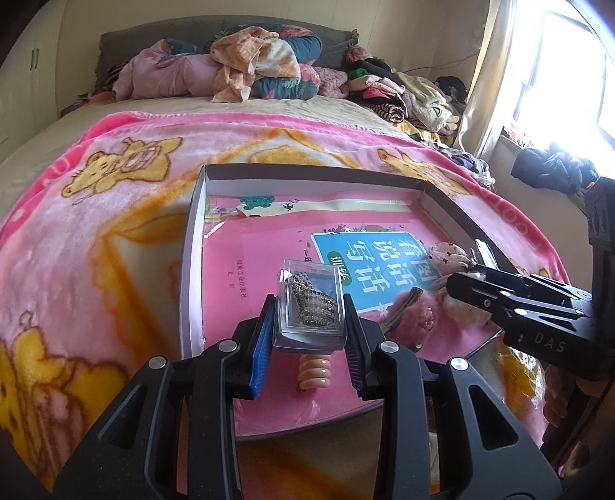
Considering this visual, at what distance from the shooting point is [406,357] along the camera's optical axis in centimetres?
6.9

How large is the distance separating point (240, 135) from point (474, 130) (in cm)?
176.6

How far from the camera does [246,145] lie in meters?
0.359

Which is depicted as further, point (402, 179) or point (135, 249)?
point (402, 179)

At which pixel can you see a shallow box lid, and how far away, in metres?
[190,246], 0.137 metres

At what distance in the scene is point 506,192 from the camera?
1213 millimetres

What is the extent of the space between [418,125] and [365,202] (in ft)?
5.001

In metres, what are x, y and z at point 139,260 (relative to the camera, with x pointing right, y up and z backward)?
(-0.133, -0.012, -0.154)

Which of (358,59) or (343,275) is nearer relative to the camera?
(343,275)

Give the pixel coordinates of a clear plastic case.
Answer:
(311, 307)

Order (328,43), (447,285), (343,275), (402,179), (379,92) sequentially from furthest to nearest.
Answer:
(328,43) → (379,92) → (402,179) → (343,275) → (447,285)

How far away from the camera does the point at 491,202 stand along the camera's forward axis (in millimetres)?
413

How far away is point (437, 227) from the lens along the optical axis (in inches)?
11.14

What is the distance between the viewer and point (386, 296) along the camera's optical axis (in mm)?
175

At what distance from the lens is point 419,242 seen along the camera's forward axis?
241 millimetres

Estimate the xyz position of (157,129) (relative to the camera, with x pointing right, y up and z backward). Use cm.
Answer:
(-30.1, 23.2, -36.7)

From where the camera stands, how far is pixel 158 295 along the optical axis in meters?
0.138

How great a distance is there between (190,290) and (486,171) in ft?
5.173

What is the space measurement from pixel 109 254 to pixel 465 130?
1.980m
